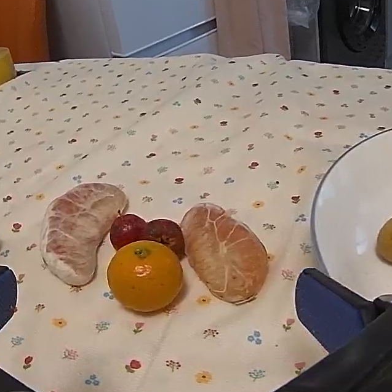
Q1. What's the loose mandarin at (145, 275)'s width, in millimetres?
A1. 39

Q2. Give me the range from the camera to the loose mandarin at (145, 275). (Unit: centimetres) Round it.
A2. 23

